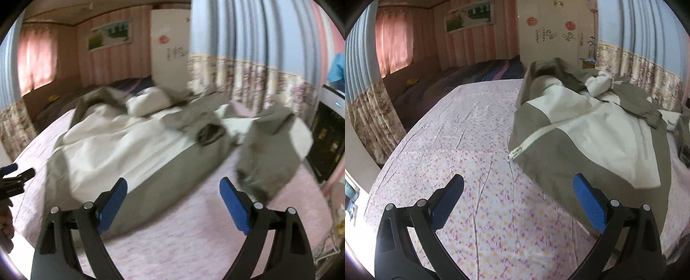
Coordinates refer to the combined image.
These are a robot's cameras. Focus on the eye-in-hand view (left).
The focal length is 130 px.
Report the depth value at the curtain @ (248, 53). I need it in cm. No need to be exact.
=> 50
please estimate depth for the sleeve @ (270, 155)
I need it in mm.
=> 202
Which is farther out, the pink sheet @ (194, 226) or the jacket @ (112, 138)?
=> jacket
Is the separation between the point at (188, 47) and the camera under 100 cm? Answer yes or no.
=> no
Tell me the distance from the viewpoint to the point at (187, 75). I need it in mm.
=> 2458
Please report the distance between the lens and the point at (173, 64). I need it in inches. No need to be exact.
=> 92
